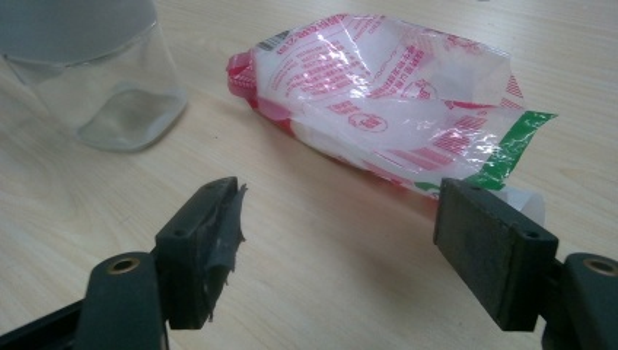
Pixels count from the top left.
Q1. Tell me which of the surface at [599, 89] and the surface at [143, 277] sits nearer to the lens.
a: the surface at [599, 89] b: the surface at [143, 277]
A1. b

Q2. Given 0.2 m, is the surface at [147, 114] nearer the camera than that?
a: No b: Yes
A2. a

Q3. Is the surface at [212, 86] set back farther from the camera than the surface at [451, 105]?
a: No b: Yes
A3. b

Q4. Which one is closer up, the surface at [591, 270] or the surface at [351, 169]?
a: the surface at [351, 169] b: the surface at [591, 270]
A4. b

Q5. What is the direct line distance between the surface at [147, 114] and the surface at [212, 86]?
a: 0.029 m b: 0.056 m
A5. b

